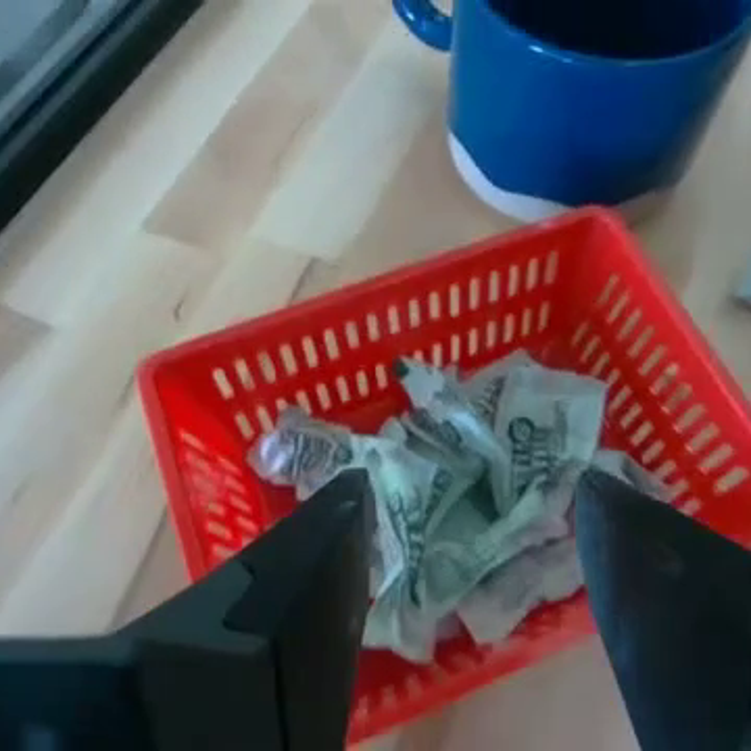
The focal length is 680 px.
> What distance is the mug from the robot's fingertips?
Around 157 mm
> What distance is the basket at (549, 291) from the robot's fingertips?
Around 139 mm
